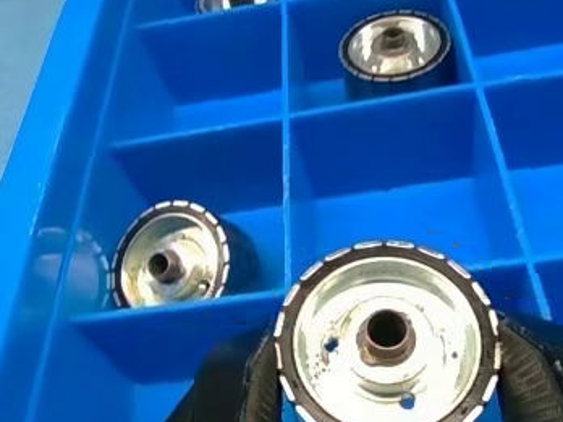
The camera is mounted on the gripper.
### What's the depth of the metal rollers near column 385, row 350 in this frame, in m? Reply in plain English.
Somewhere near 0.100 metres.

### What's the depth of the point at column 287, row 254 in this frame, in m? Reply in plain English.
Somewhere near 0.142 metres.

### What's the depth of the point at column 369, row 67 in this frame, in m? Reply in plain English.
Somewhere near 0.192 metres.

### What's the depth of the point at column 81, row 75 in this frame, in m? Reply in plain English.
Somewhere near 0.175 metres.

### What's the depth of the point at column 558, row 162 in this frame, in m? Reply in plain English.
Somewhere near 0.180 metres.

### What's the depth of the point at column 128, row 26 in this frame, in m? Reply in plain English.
Somewhere near 0.208 metres.

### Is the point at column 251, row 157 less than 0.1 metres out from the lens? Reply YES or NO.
NO

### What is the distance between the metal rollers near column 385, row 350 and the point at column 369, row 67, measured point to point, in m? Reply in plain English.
I'd say 0.113 metres.

